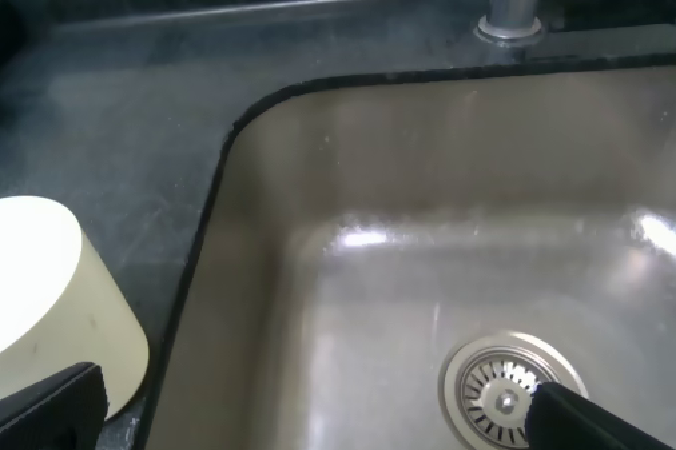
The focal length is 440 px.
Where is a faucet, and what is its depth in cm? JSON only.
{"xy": [509, 24], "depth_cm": 36.0}
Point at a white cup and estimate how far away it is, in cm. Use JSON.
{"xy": [11, 309], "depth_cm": 13.9}
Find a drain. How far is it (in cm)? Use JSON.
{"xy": [500, 366], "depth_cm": 38.6}
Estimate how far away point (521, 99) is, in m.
0.361
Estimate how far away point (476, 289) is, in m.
0.430
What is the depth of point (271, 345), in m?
0.396
